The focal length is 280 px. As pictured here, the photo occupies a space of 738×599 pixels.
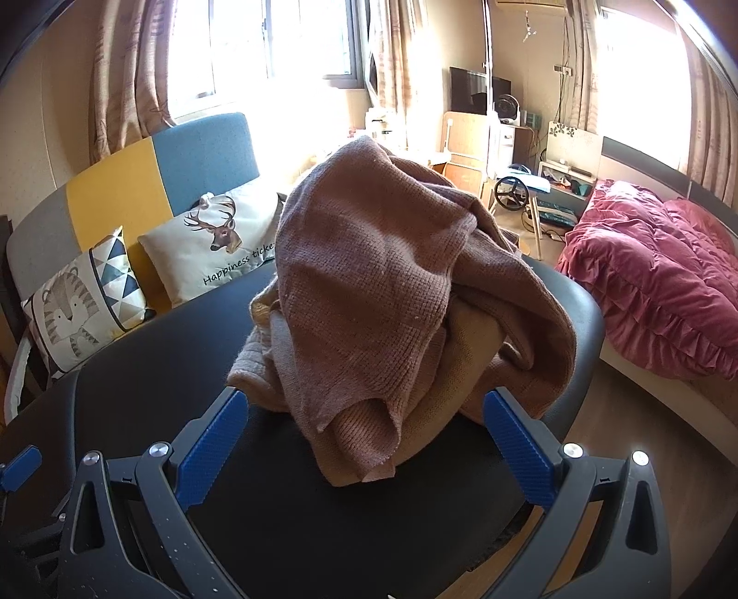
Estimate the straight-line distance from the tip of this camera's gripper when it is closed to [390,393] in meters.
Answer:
0.078

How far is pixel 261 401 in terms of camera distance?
27.0 cm

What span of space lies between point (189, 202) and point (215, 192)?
100mm

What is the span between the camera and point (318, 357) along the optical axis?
0.224 meters

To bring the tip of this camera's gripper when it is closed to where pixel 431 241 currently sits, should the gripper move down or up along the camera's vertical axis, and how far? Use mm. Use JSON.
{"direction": "up", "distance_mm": 96}

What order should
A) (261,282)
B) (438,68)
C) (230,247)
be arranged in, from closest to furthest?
(261,282) < (230,247) < (438,68)

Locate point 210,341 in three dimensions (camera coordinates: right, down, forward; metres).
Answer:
(-0.225, 0.049, 0.367)

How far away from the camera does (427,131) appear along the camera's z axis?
116.3 centimetres

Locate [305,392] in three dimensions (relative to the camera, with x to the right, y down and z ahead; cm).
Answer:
(-4.7, 6.8, 21.6)

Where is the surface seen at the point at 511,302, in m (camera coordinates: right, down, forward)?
(0.135, -0.005, 0.236)

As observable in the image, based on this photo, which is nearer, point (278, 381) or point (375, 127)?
point (278, 381)

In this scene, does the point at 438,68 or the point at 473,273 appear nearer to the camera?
the point at 473,273

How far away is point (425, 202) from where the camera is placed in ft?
0.811

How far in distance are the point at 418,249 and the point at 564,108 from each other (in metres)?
2.384

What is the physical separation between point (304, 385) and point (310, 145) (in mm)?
1252

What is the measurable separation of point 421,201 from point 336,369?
168 millimetres

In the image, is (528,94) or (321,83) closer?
(321,83)

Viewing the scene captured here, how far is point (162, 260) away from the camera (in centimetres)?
68.7

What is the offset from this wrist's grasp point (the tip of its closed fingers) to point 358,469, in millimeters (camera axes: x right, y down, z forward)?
(-6, 82, 55)

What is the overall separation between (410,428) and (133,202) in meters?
1.026

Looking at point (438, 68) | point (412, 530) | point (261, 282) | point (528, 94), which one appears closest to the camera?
point (412, 530)

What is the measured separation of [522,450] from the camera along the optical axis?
7.3 centimetres

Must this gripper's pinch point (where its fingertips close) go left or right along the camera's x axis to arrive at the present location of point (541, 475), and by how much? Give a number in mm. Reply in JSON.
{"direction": "right", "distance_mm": 50}

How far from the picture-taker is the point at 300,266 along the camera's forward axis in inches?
9.71

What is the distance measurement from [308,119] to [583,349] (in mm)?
1342

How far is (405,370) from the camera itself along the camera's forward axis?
0.652 feet

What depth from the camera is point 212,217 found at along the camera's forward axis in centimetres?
75.2
